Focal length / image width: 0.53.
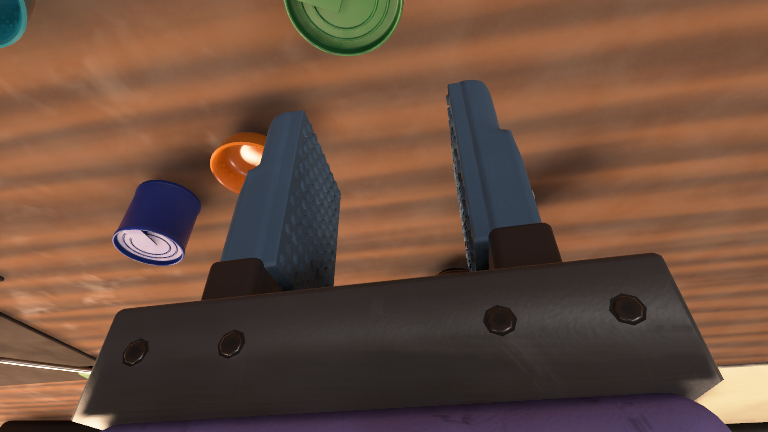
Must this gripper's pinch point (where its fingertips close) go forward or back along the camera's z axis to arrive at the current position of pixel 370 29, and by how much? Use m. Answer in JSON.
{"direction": "forward", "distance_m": 0.062}

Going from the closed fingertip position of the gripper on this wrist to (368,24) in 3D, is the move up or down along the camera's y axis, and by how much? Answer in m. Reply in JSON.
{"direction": "up", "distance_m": 0.066}

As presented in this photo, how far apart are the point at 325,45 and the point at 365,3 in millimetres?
27

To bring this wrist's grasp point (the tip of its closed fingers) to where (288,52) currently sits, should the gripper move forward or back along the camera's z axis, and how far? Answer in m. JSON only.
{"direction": "forward", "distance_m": 0.120}

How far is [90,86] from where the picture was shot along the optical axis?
10.53 inches

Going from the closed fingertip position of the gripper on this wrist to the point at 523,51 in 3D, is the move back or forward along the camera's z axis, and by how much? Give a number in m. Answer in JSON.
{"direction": "forward", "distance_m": 0.120}

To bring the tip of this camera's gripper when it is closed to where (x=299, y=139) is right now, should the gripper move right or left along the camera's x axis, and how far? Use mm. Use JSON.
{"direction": "left", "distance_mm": 23}

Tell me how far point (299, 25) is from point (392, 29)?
42mm

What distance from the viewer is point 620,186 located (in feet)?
1.12

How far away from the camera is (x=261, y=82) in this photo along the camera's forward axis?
26.5 centimetres

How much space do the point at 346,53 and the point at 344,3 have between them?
0.02 meters

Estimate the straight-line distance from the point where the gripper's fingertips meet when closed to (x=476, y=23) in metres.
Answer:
0.15

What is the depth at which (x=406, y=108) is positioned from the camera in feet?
0.92

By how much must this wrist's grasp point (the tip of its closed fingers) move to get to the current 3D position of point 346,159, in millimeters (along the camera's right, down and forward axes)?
(-30, -22, 189)

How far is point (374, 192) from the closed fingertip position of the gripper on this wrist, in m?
0.22

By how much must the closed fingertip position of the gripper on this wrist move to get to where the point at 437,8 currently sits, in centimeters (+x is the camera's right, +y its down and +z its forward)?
(2.9, -9.3, 10.0)

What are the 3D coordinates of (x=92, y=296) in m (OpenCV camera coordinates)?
(-0.345, 0.095, 0.491)

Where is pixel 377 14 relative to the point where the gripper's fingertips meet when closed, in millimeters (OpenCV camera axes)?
(-4, -68, 56)

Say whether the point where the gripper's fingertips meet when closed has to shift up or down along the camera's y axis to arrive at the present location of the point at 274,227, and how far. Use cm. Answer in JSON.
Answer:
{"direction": "down", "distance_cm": 2.4}

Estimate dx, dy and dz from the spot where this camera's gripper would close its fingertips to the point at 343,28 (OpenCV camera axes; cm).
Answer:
(-2.0, -6.4, 6.1)
